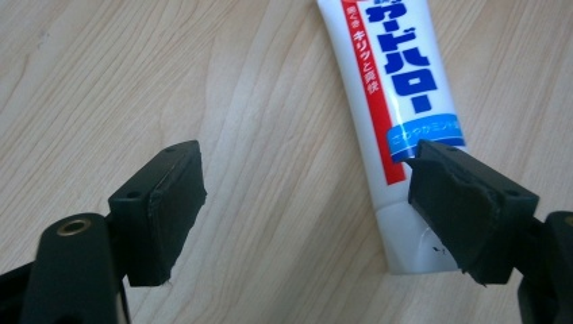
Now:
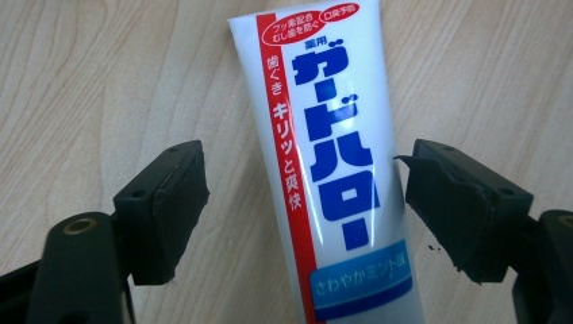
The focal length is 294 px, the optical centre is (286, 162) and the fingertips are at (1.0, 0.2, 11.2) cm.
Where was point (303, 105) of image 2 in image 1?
[375, 33]
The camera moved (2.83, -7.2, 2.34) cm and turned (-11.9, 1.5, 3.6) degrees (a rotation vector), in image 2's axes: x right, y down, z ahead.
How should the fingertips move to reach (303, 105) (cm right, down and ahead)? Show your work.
In image 1: (375, 33)
Lens distortion: small
Corrected for the turn = (375, 33) rotated by (11.9, -1.5, -3.6) degrees = (366, -53)
Shift in y = -53 - 105 = -158 px
Pixels from centre = -53 - 162 = -215 px
Depth = (focal length * move down - pixels from centre * move ahead) / shift = (294 * (-7.2) - (-215) * 2.34) / (-158) = (-2116.8 - (-503.1)) / (-158) = -1613.7 / (-158) = 10.2 cm
Right of the camera = (x - centre x) * depth / focal length = (303 - 286) * 10.2 / 294 = 0.6 cm
Down from the camera = (y - centre y) * depth / focal length = (105 - 162) * 10.2 / 294 = -2.0 cm
From the fingertips = (right, down, depth) - fingertips = (0.6, -2.0, 10.2) - (1.0, 0.2, 11.2) = (-0.4, -2.2, -1.0) cm
Between the fingers? no
